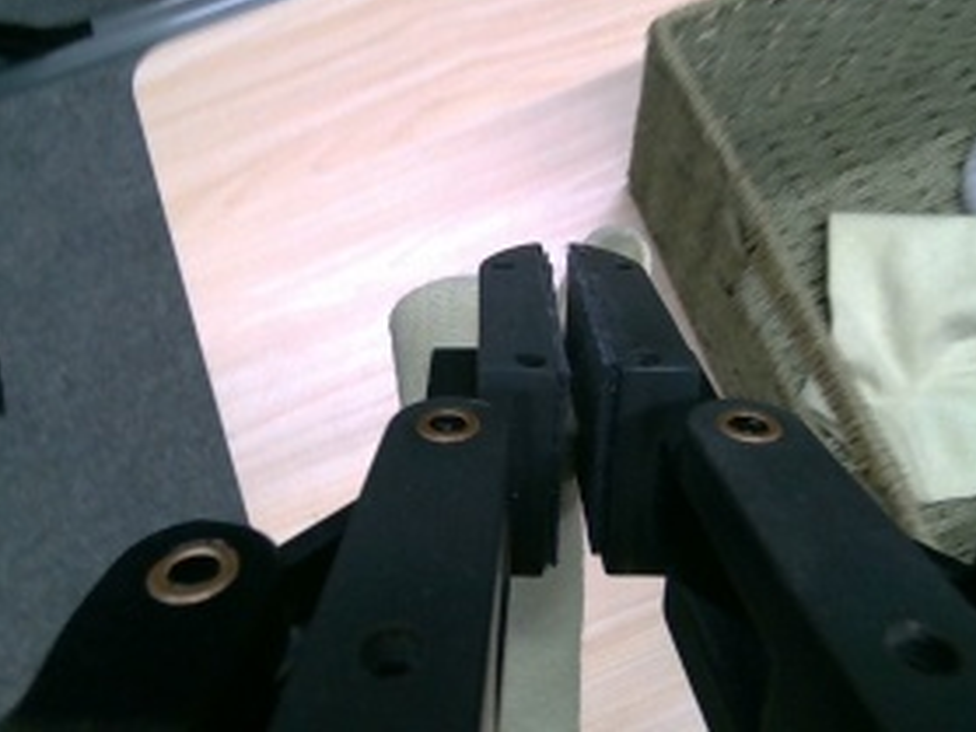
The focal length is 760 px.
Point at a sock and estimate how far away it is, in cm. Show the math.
Pixel: (918, 267)
Endpoints: (918, 219), (940, 498)
Size in pixels = sqrt((940 - 918)**2 + (498 - 219)**2) = 280 px
Real size ~ 12.5 cm
Distance from the camera = focal length * real size / size in pixels = 760 * 12.5 / 280 = 33.9 cm
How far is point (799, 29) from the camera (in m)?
0.32
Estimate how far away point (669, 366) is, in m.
0.09
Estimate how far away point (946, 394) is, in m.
0.33
